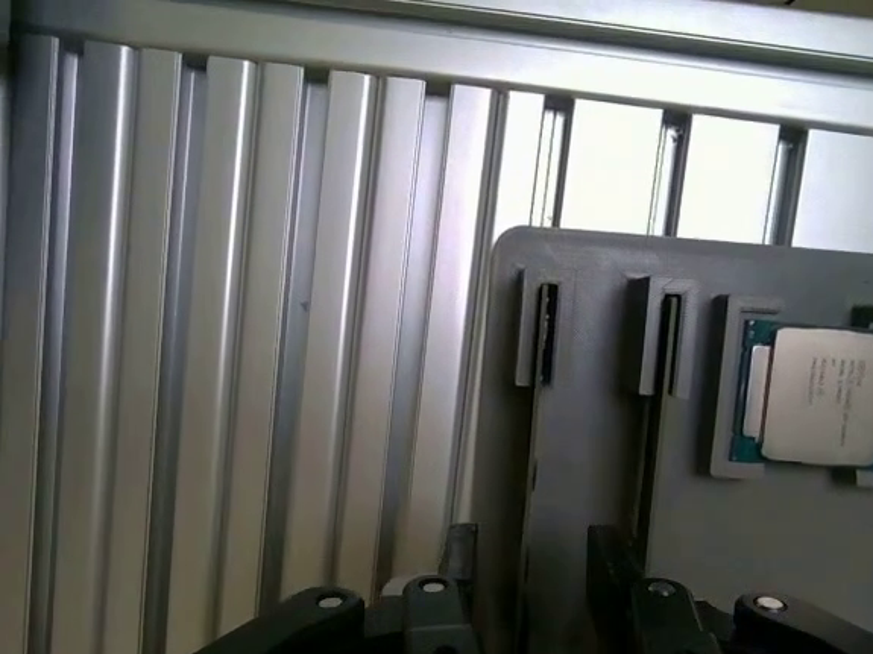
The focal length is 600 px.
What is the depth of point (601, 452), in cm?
20.0
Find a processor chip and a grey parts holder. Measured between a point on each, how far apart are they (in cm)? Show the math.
Processor chip: pixel (828, 372), depth ≈ 18.5 cm
Grey parts holder: pixel (615, 340), depth ≈ 19.7 cm
Gap in the image plane ≈ 6.5 cm
Depth gap = 19.7 - 18.5 = 1.2 cm
Total distance = sqrt(gap in the image plane^2 + depth gap^2) = sqrt(6.5^2 + 1.2^2) = 6.6 cm
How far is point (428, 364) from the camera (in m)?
0.21
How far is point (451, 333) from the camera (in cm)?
20.6
